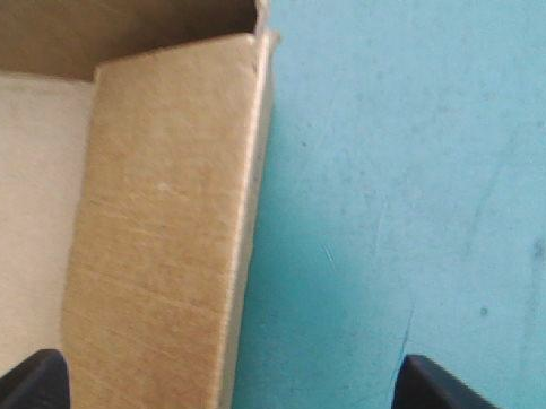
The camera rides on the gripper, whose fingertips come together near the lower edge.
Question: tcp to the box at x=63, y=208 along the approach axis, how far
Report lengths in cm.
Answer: 16.7

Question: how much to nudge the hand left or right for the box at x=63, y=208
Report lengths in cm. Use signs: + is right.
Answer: -8.3

